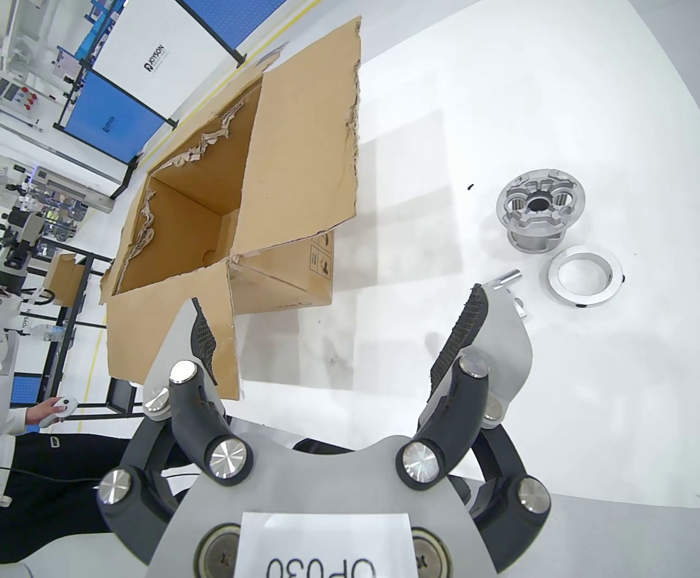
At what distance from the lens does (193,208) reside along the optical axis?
1.686 feet

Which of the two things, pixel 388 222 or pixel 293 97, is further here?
pixel 388 222

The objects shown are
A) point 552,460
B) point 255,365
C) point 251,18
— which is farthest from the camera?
point 251,18

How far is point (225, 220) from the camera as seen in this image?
1.824 feet

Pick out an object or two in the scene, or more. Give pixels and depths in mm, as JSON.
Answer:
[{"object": "metal hub", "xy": [542, 212], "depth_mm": 189}]

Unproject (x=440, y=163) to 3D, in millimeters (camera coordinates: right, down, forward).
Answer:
(130, -144, 314)

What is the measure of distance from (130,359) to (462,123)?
508 mm

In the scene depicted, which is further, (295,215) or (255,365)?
(255,365)

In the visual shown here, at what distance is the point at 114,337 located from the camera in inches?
13.95

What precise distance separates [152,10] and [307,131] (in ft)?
11.45

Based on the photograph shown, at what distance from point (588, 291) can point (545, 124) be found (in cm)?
18.4

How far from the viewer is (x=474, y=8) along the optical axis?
1.157 feet

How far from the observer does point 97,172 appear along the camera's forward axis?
3548 millimetres

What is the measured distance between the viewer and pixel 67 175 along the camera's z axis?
11.329ft

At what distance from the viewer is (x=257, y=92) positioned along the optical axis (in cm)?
30.3

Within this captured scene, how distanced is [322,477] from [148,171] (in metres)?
0.56

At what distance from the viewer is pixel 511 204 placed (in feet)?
0.67

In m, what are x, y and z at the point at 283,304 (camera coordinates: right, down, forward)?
(-0.074, 0.035, 0.365)
